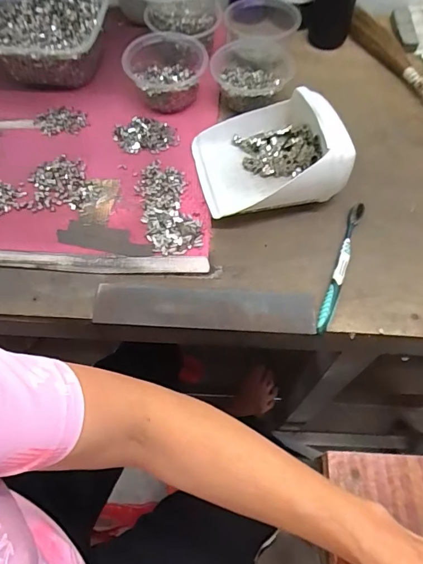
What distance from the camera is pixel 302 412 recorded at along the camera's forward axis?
2.843ft

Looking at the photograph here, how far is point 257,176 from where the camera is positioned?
557 millimetres

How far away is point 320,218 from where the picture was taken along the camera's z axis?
1.747ft

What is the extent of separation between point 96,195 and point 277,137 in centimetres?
24.9

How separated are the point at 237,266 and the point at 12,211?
291 millimetres

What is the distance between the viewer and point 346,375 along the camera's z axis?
25.14 inches

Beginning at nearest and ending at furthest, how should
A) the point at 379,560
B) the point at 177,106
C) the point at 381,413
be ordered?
the point at 379,560, the point at 177,106, the point at 381,413

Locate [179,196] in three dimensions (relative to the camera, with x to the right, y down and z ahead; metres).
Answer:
(-0.040, -0.108, 0.538)

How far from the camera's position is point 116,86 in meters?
0.619

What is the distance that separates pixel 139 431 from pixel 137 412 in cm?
1.7

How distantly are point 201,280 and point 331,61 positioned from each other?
0.442 metres

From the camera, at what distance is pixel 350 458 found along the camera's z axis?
442mm

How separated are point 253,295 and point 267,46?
396 mm

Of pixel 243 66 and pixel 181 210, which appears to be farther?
pixel 243 66

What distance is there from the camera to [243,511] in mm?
343

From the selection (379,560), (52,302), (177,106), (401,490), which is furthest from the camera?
(177,106)

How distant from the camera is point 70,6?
637 millimetres

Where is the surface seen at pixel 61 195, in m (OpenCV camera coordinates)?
(-0.192, -0.111, 0.542)

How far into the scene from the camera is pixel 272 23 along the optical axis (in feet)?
2.253

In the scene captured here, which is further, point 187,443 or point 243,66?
point 243,66

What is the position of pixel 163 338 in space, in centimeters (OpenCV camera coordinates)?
(-5.7, 6.7, 50.5)

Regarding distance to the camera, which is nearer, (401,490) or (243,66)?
(401,490)

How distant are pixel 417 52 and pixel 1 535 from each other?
803mm
